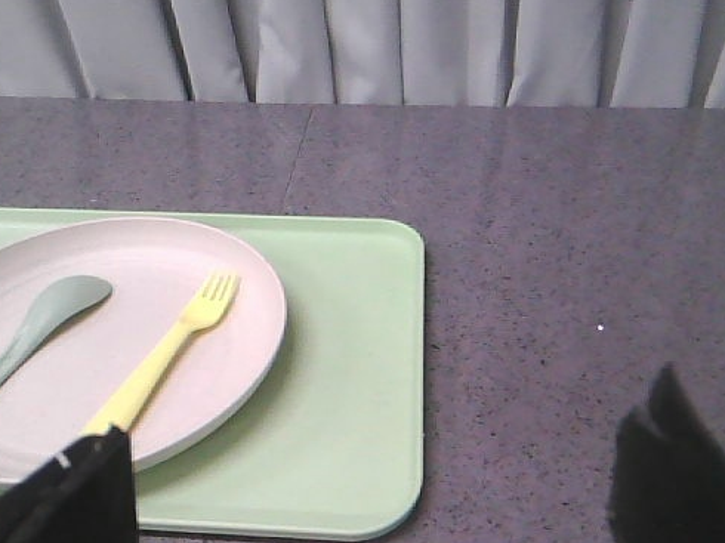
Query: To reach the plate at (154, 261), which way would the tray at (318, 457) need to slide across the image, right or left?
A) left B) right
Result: A
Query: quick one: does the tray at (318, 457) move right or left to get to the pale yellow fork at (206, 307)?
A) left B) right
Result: A
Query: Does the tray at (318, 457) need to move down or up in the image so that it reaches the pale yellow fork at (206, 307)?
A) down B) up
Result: B
